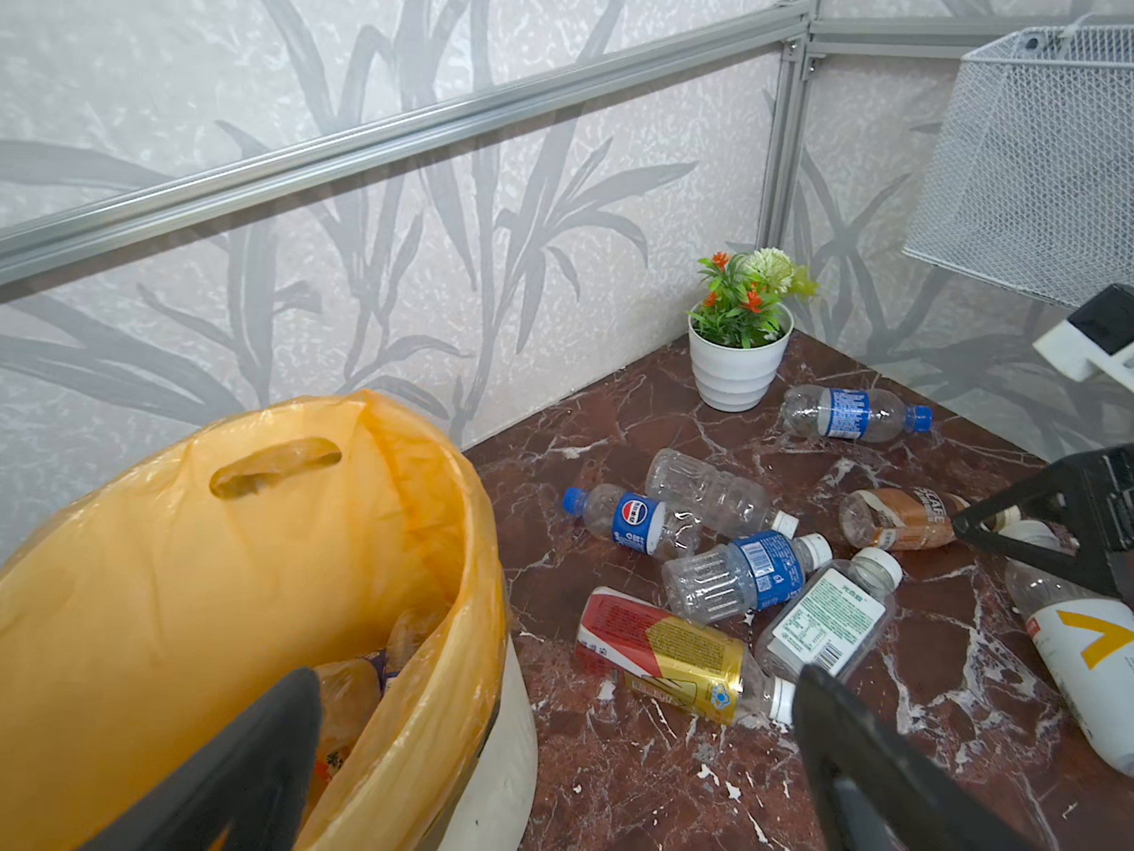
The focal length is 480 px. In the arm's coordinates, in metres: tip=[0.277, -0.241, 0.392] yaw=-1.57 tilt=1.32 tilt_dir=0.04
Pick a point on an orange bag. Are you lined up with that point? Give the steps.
Orange bag: at (173, 589)
Where the gripper would land, going straight down: below the picture
Gap right in the picture ≈ -0.287 m
Gap up in the picture ≈ 0.143 m
Picture right, in the arm's axes = (cos(yaw), sin(yaw)) = (cos(-1.57), sin(-1.57)) = (0.001, -1.000)
Picture up, in the arm's axes = (-sin(yaw), cos(yaw)) = (1.000, 0.001)
Move = gap right × picture right + gap up × picture up = -0.287 × (0.001, -1.000) + 0.143 × (1.000, 0.001) = (0.143, 0.287) m
Target = tip + move = (0.277, -0.241) + (0.143, 0.287) = (0.420, 0.046) m
Length of the move = √(0.143² + 0.287²) = 0.321 m
Lined up (within 0.02 m)? 0.321 ≥ 0.02, so no
